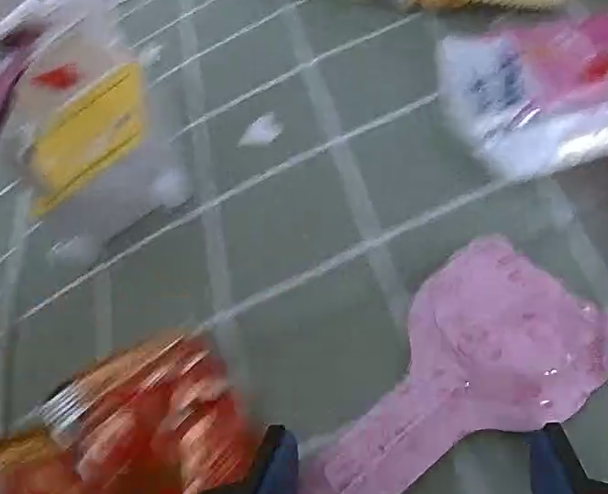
depth at the point at [545, 61] - 15 cm
depth at the point at [138, 47] - 28 cm
the point at [40, 391] z distance from camera - 19 cm
d(the point at [427, 321], the point at [545, 61]) - 9 cm
depth at the point at [330, 441] - 13 cm
nearer the camera, the point at [227, 491] or the point at [264, 131] - the point at [227, 491]
